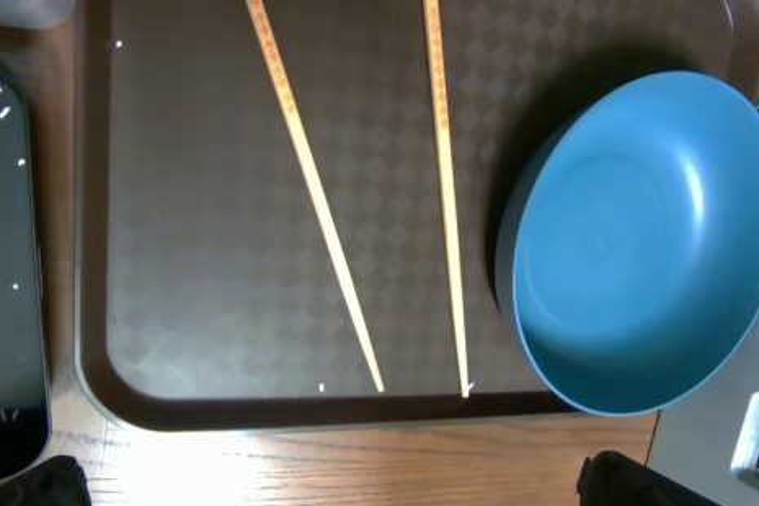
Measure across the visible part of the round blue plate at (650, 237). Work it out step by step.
Physical size ≈ 20.0 cm
Edge pixels: (588, 411), (707, 77)
Size in the image = √((707 − 588)² + (411 − 77)²) = 355 px
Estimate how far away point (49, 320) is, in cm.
26.4
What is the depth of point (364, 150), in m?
0.29
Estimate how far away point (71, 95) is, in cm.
24.5
